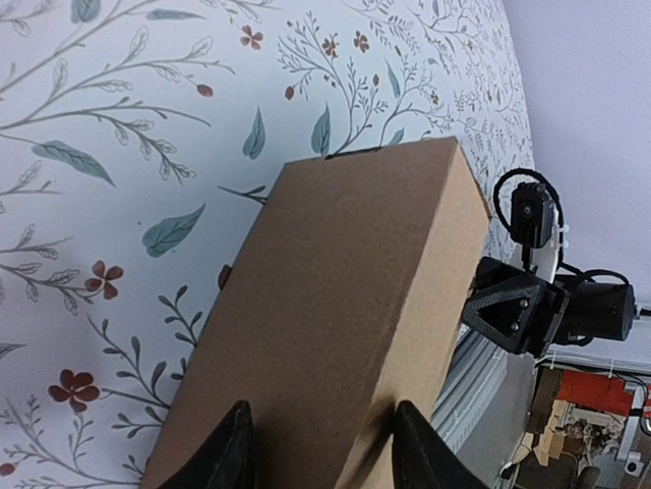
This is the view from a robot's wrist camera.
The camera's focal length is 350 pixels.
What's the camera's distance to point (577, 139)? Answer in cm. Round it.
56
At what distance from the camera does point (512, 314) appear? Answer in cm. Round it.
25
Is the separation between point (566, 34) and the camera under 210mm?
no
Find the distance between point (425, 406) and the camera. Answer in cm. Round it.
11
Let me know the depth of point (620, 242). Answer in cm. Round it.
54
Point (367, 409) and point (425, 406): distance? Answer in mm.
40
